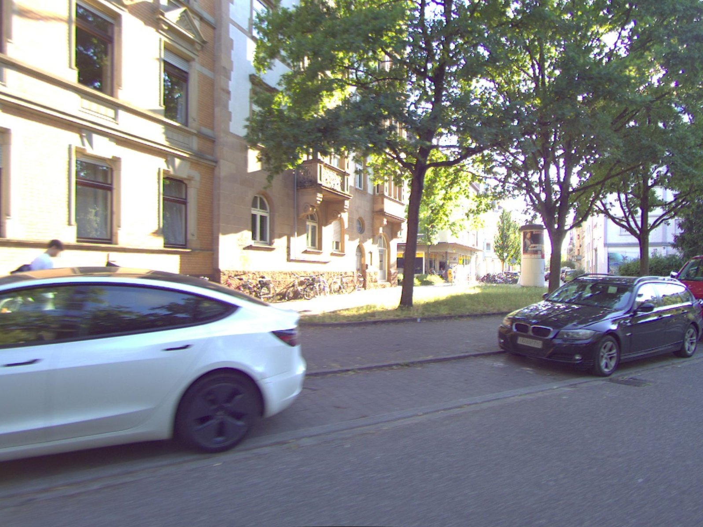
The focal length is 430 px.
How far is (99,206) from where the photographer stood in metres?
11.5

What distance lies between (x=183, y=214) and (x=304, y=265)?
264 inches

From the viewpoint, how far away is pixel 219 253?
1437cm

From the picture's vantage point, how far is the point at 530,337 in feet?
22.4

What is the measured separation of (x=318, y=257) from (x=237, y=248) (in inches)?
232

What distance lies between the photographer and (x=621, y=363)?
7133 mm

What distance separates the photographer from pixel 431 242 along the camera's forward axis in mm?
46826

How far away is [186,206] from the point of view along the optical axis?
13576mm

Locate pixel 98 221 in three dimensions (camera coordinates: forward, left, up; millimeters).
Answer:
(11413, 6703, 1082)

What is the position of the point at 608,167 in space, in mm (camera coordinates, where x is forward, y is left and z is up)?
(18160, -10699, 3861)

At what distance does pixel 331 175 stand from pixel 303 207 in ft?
7.70

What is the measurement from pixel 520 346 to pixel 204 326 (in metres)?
5.27

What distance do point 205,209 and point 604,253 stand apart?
46479 mm

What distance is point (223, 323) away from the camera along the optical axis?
146 inches

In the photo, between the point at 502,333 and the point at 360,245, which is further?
the point at 360,245

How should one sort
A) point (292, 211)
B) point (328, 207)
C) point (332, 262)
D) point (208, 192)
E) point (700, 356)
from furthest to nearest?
point (332, 262), point (328, 207), point (292, 211), point (208, 192), point (700, 356)

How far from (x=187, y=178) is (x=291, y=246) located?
18.7 feet

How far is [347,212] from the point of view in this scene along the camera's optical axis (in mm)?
23937

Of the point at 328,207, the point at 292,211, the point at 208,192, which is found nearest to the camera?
the point at 208,192

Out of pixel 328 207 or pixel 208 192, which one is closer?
pixel 208 192

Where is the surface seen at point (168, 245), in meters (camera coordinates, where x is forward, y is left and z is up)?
(12.75, 5.40, 0.50)

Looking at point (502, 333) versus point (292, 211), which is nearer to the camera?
point (502, 333)

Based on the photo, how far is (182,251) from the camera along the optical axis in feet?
43.8
